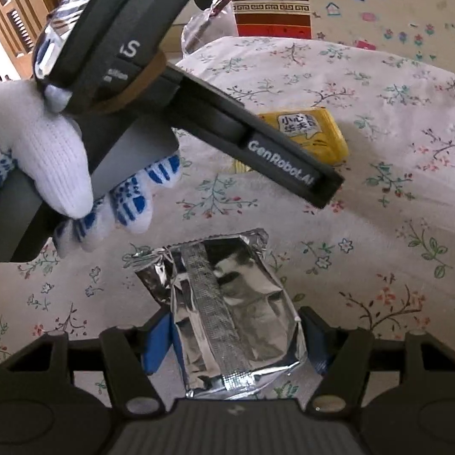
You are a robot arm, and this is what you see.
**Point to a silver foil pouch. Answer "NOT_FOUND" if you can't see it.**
(227, 318)

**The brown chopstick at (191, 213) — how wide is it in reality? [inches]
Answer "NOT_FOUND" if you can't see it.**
NOT_FOUND

